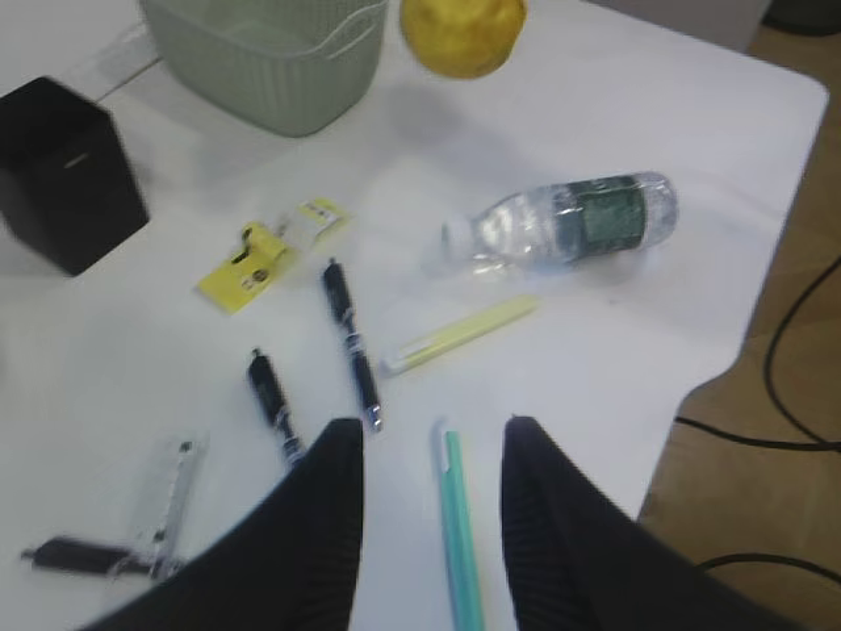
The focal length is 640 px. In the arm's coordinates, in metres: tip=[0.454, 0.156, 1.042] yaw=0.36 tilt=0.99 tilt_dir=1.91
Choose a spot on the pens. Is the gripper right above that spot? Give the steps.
Pens: pixel (352, 345)
Spot straight below the gripper: below the image
Gap right in the image ≈ -0.041 m
Gap up in the image ≈ 0.190 m
Image right, in the arm's axes = (cos(yaw), sin(yaw)) = (cos(0.36), sin(0.36)) = (0.936, 0.352)
Image up, in the arm's axes = (-sin(yaw), cos(yaw)) = (-0.352, 0.936)
Move = gap right × image right + gap up × image up = -0.041 × (0.936, 0.352) + 0.190 × (-0.352, 0.936) = (-0.105, 0.163) m
New position = tip + move = (0.454, 0.156) + (-0.105, 0.163) = (0.349, 0.319) m
Length of the move = √((-0.105)² + 0.163²) = 0.194 m
Lined up (within 0.02 m)? 0.194 ≥ 0.02, so no
